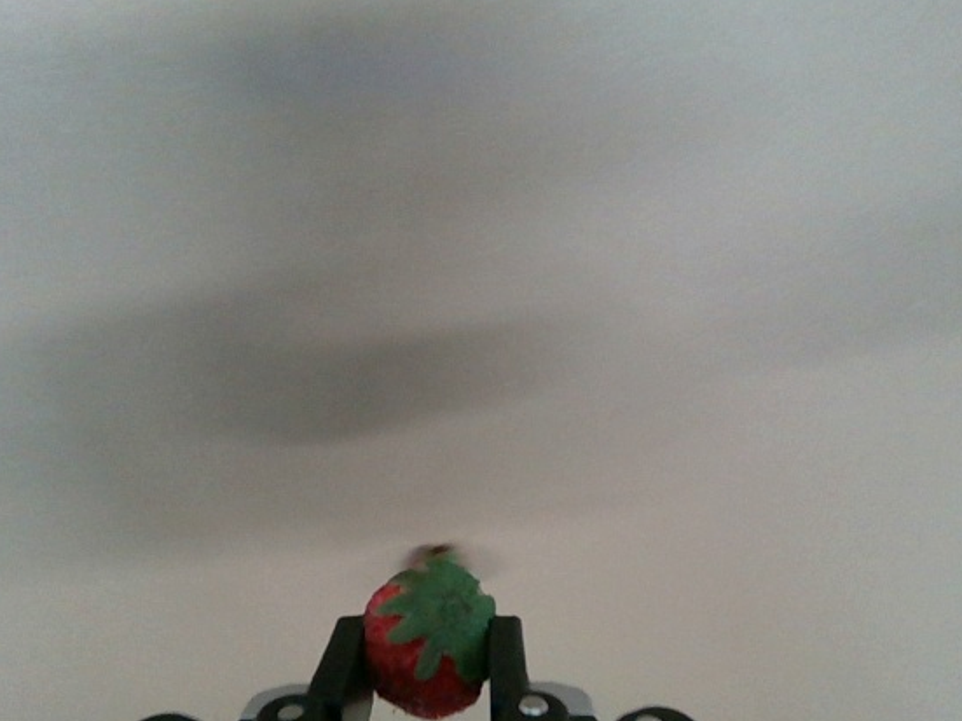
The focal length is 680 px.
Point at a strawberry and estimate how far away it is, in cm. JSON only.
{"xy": [428, 617], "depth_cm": 14.4}
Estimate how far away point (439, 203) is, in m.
0.25
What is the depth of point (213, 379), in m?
0.29
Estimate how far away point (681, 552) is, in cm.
34.2
